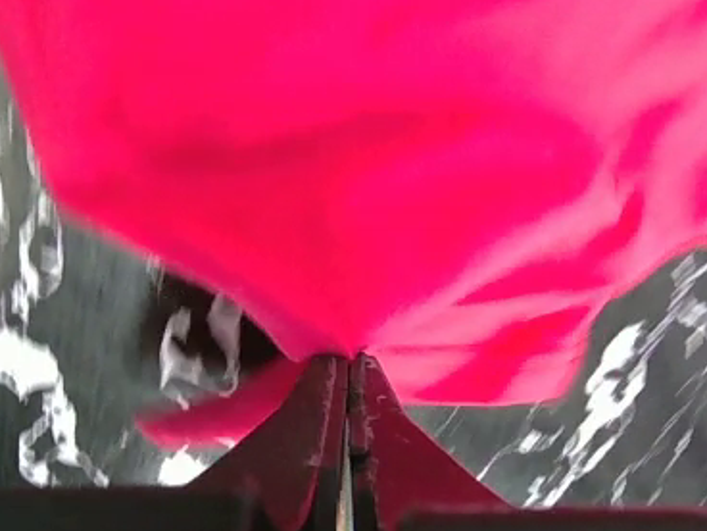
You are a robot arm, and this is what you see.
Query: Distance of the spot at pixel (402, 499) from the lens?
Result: 7.8 centimeters
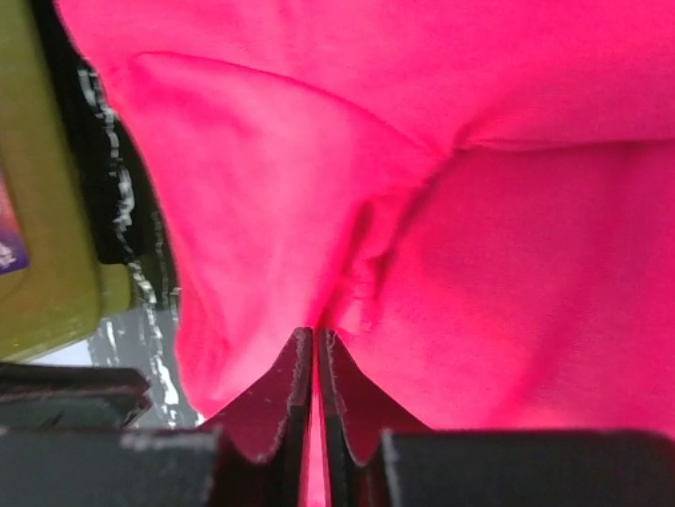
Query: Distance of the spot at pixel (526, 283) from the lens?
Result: 13.0 centimeters
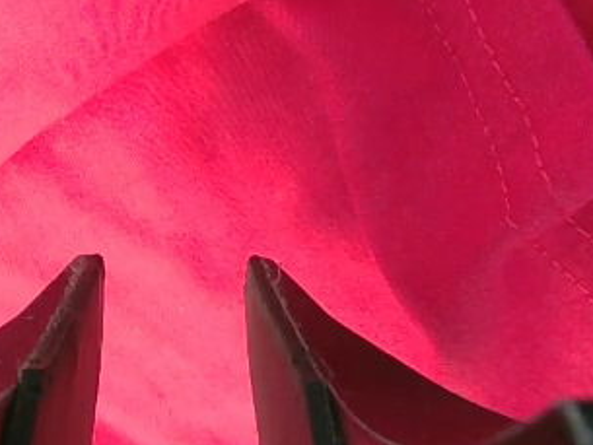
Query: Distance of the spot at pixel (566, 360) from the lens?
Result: 14.8 centimeters
